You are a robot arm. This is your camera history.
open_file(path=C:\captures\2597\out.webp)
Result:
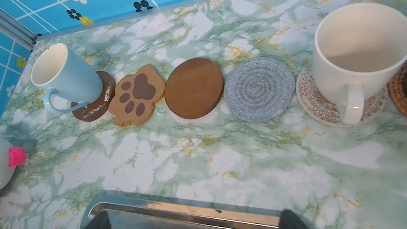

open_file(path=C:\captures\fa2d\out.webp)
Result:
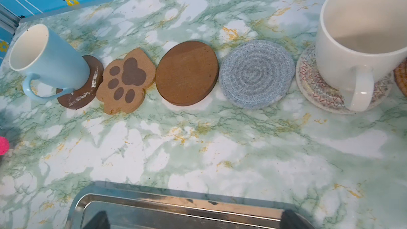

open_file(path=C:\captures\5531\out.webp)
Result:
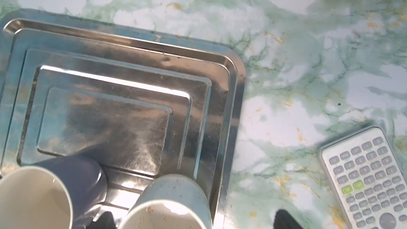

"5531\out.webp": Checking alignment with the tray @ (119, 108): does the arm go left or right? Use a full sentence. Compared with the jaws, the tray @ (119, 108) is off to the left.
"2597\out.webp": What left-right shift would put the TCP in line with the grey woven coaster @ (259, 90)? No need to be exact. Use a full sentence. The left/right gap between the gripper fingers and the grey woven coaster @ (259, 90) measures 11 cm to the right.
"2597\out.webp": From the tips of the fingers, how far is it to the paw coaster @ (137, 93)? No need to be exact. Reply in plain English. Straight-line range from the fingertips to the paw coaster @ (137, 93): 37 cm.
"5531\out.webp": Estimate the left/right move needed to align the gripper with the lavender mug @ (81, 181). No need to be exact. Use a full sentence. The left/right gap between the gripper fingers and the lavender mug @ (81, 181) measures 12 cm to the left.
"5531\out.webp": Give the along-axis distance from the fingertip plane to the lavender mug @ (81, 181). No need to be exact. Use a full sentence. In the gripper's forward direction, the gap from the tips to the lavender mug @ (81, 181) measures 11 cm.
